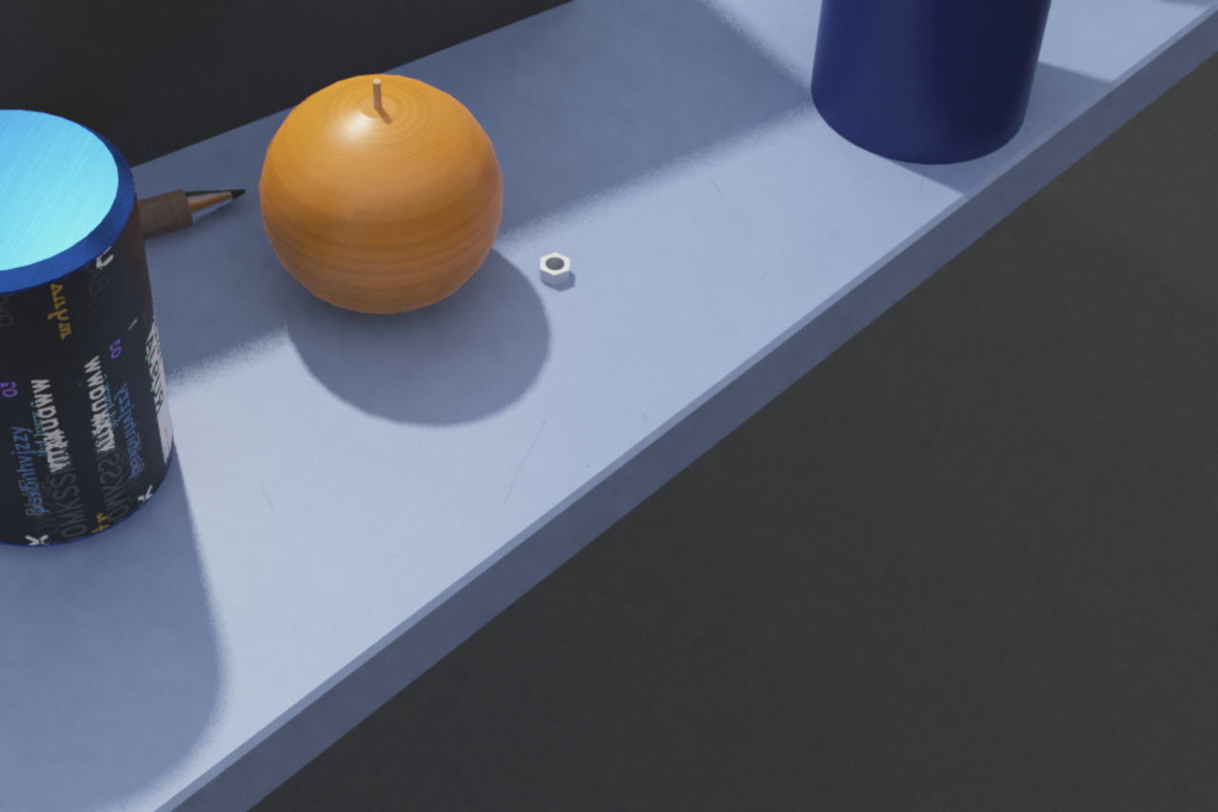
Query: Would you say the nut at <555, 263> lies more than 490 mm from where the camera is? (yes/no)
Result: Yes
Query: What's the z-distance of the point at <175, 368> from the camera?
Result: From where the picture was taken, the point at <175, 368> is about 693 mm away.
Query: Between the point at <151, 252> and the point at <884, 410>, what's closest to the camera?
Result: Between the point at <151, 252> and the point at <884, 410>, the one that comes first in depth is the point at <151, 252>.
